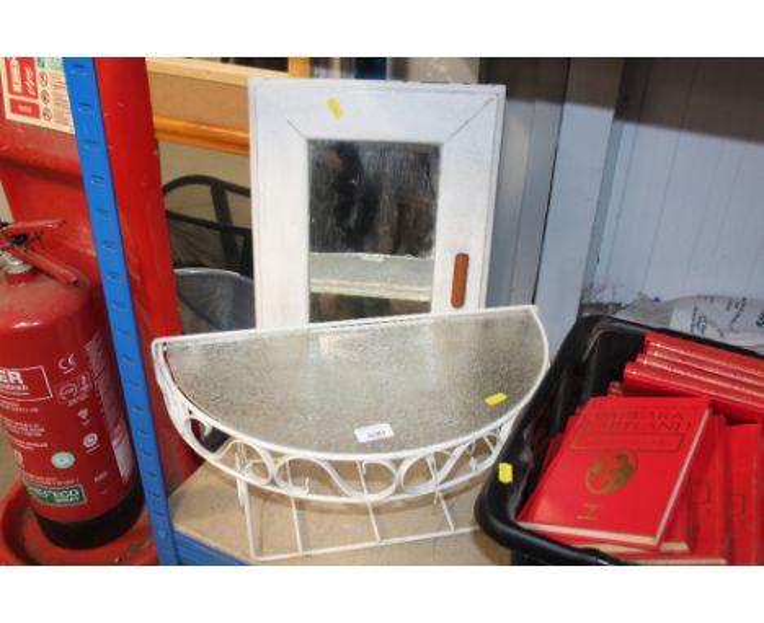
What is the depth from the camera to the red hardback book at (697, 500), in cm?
73.6
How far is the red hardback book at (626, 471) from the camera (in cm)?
77.5
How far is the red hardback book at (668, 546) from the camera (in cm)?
69.8
